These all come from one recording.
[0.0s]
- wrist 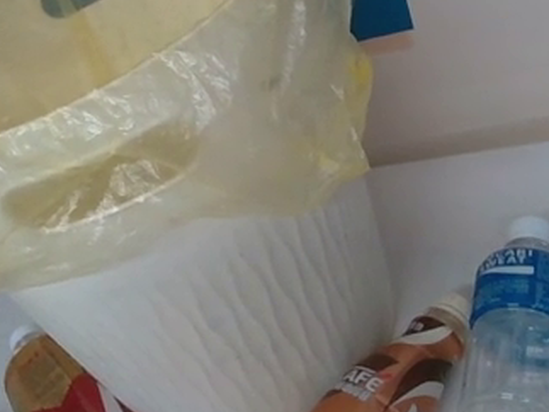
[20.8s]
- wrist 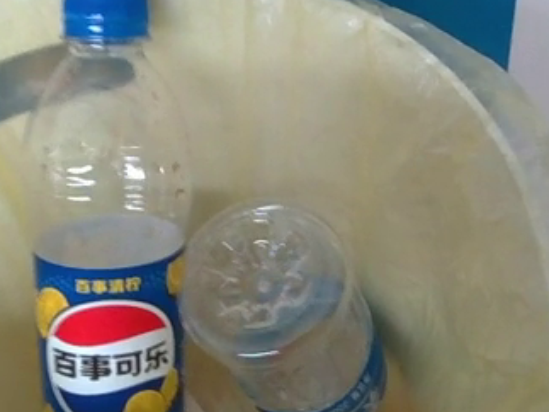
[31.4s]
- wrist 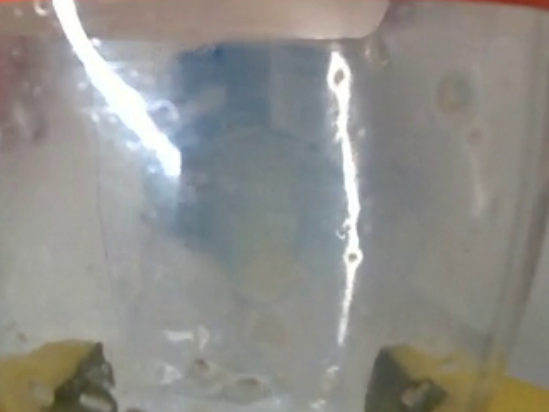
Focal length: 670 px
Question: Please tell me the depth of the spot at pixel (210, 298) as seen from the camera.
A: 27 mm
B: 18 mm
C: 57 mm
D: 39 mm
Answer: C

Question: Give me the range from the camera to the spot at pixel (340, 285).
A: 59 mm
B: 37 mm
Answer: A

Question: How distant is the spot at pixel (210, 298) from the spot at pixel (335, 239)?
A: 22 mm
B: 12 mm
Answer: B

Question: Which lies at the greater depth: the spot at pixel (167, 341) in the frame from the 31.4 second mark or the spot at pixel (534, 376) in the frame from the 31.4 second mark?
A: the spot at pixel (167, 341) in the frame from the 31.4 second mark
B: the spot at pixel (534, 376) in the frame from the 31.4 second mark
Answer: B

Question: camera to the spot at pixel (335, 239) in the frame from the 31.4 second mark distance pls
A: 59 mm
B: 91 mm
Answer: A

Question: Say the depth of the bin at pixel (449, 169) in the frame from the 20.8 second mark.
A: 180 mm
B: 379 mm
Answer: A

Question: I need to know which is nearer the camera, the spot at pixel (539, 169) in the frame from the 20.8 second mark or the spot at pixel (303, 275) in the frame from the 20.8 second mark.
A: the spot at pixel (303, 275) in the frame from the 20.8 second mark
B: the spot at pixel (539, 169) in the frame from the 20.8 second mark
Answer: B

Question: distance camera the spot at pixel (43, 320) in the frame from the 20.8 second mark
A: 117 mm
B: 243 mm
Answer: B

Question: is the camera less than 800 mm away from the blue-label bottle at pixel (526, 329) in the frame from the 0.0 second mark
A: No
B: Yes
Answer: B

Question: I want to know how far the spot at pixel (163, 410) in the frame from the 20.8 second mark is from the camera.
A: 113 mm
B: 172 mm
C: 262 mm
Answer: C

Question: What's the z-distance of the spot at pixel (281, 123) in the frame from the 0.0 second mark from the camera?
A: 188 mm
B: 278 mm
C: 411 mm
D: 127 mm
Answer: B

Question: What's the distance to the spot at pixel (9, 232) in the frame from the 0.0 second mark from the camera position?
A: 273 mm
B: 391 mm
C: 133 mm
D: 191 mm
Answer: A

